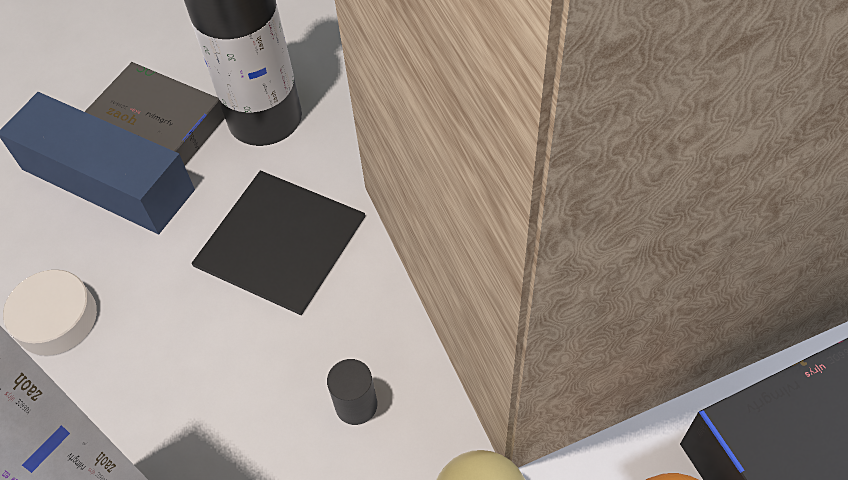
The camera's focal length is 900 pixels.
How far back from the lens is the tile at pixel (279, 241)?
From where the picture was taken, the tile at pixel (279, 241) is about 650 millimeters away.

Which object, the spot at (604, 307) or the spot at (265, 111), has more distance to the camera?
Checking the spot at (604, 307) against the spot at (265, 111), the farther from the camera turns out to be the spot at (265, 111).

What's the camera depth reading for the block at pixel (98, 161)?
In this image, the depth of the block at pixel (98, 161) is roughly 646 millimeters.

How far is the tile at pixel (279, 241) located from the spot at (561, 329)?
distance from the tile at pixel (279, 241) to the spot at (561, 329) is roughly 295 millimeters

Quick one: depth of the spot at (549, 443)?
In this image, the depth of the spot at (549, 443) is roughly 545 millimeters.

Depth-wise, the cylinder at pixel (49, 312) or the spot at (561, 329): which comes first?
From the camera's viewpoint, the closer of the cylinder at pixel (49, 312) and the spot at (561, 329) is the spot at (561, 329).

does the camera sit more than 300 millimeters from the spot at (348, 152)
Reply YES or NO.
YES

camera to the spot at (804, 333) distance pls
The spot at (804, 333) appears at a camera distance of 583 millimeters.

